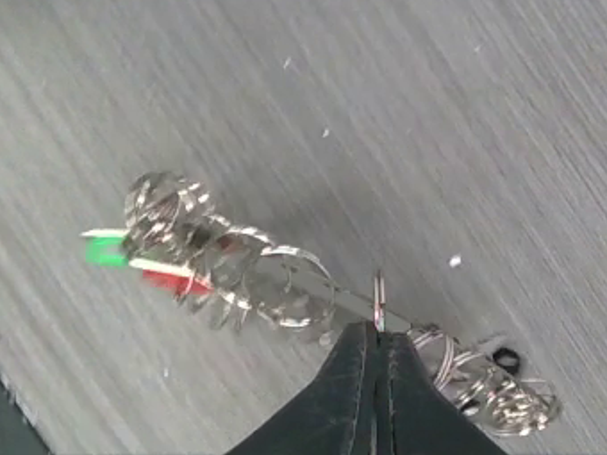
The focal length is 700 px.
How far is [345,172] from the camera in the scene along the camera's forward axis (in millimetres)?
307

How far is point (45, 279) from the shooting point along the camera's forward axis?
1.004 ft

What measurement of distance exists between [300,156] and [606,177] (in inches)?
5.48

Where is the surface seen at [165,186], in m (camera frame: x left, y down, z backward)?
(0.057, -0.017, -0.304)

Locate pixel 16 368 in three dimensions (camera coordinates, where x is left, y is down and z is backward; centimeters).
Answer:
(11.9, 5.9, -30.5)

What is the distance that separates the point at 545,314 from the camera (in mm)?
305

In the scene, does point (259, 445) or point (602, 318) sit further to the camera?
point (602, 318)

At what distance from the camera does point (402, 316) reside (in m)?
0.303

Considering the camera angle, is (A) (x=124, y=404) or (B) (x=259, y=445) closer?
(B) (x=259, y=445)

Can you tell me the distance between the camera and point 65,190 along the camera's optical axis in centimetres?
30.7

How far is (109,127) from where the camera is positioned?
308 millimetres

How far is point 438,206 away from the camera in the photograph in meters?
0.307

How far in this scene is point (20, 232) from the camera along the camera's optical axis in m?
0.307

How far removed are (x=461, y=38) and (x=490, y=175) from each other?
0.063m

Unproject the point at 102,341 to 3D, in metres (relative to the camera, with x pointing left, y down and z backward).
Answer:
(0.084, 0.049, -0.305)

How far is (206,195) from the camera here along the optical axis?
1.003 ft

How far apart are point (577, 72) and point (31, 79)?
23.7 centimetres

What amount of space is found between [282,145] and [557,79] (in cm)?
12.8

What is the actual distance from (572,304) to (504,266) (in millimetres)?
36

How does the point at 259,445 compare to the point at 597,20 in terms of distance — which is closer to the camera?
the point at 259,445

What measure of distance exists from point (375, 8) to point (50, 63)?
0.458ft
